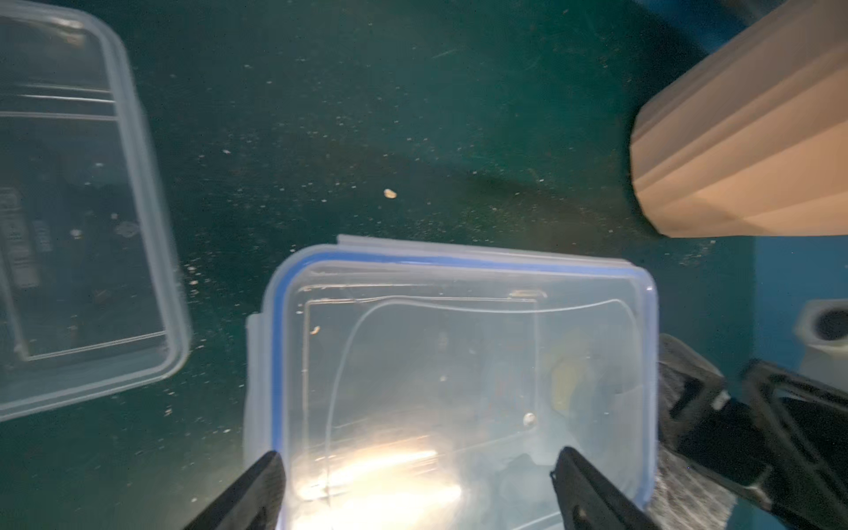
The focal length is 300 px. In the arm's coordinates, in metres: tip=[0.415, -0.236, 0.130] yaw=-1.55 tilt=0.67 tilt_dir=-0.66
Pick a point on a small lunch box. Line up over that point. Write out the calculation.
Small lunch box: at (82, 206)
Going straight down, the gripper lands at: (341, 376)
Offset right in the picture ≈ -0.124 m
Offset up in the picture ≈ 0.091 m
Picture right, in the arm's axes = (cos(yaw), sin(yaw)) = (cos(-1.55), sin(-1.55)) = (0.021, -1.000)
Picture up, in the arm's axes = (-sin(yaw), cos(yaw)) = (1.000, 0.021)
Move = offset right × picture right + offset up × picture up = -0.124 × (0.021, -1.000) + 0.091 × (1.000, 0.021) = (0.088, 0.126) m
Goal = tip + move = (0.415, -0.236) + (0.088, 0.126) = (0.503, -0.110) m
Length of the move = √(0.088² + 0.126²) = 0.154 m
Lined up already (within 0.02 m)? 0.154 ≥ 0.02, so no
